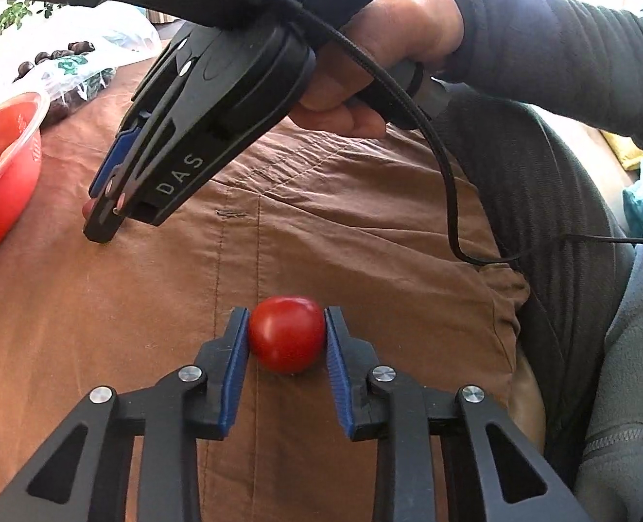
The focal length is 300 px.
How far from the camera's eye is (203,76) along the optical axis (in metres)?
0.072

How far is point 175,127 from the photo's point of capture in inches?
3.04

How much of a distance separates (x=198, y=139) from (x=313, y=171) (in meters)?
0.115

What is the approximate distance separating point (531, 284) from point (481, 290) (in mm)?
62

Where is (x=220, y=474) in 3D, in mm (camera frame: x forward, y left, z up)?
(92, 36, -86)

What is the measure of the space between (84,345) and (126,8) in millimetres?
396

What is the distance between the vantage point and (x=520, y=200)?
0.581ft

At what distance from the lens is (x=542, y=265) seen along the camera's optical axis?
169mm

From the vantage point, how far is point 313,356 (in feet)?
0.345

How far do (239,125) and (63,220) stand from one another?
15.9cm

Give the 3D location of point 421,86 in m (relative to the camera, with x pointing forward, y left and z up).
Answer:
(0.136, -0.057, 0.092)

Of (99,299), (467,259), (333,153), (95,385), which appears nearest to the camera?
(95,385)

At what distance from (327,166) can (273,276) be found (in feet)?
0.278

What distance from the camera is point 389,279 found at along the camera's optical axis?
14.5 centimetres

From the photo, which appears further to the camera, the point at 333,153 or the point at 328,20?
the point at 333,153

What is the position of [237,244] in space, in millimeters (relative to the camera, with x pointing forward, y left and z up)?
(148, 42, 8)

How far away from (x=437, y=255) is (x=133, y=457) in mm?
177

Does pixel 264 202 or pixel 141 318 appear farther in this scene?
pixel 264 202

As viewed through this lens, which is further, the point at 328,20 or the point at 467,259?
the point at 467,259

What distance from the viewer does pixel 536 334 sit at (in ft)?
0.511

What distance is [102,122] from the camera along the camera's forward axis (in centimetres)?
19.5

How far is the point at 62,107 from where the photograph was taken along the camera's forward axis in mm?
186

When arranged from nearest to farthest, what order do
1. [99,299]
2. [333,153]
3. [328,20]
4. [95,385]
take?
[328,20], [95,385], [99,299], [333,153]
